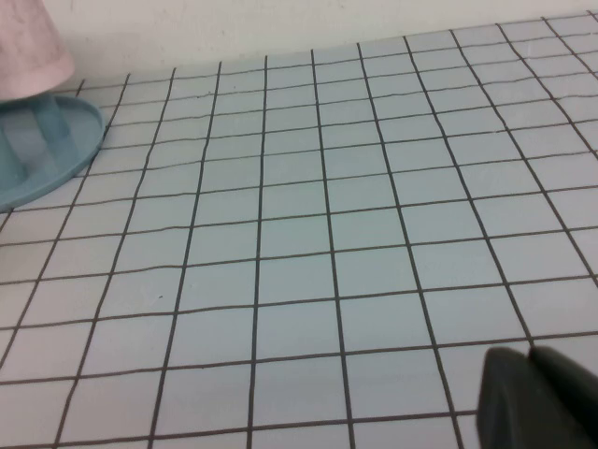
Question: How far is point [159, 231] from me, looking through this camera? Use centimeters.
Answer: 35.7 centimeters

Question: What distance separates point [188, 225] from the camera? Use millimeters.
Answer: 359 millimeters

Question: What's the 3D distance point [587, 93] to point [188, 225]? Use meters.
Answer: 0.314 meters

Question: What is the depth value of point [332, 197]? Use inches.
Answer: 14.4 inches

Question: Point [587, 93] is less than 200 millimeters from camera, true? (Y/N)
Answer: N

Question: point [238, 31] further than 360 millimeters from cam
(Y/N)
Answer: Y

